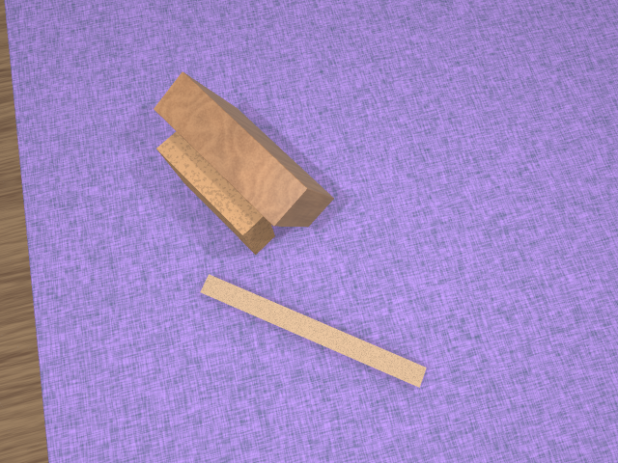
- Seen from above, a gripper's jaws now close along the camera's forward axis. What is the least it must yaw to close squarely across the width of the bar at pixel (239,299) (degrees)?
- about 23°
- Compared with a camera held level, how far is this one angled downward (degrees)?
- about 76°
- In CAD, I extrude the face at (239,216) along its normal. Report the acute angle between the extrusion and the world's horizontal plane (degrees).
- about 90°
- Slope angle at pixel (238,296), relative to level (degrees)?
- about 0°
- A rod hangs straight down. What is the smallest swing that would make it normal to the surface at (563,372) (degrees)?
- about 0°
